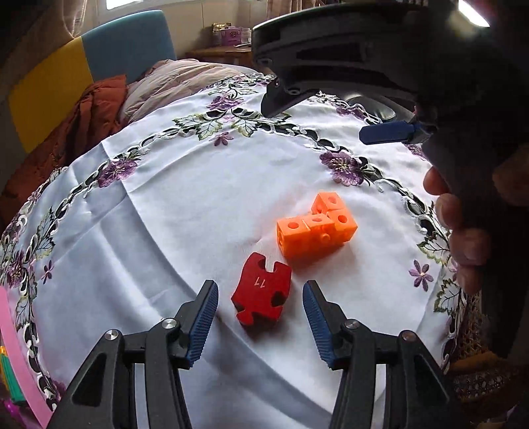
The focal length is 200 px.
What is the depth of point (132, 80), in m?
0.512
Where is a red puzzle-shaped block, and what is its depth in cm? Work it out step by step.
Position in the image: (261, 295)
Edges: (237, 285), (284, 303)
Size in pixels = √((284 − 237)² + (303 − 285)²) = 50 px
Physical size ≈ 3.1 cm
Depth = focal length × physical size ÷ size in pixels = 200 × 3.1 ÷ 50 = 12.4 cm
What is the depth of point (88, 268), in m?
0.133
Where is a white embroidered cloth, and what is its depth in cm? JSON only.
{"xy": [185, 205], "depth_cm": 17.4}
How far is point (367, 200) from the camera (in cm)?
17.9
